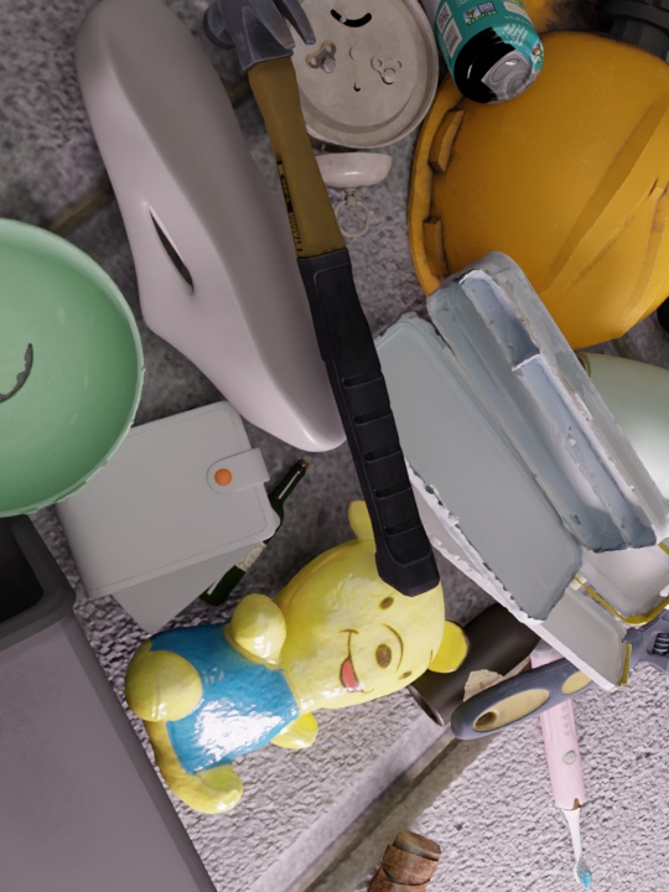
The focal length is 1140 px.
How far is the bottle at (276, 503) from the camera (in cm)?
71.1
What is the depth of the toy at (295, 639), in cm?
70.7
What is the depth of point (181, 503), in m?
0.644
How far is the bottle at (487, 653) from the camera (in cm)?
81.7
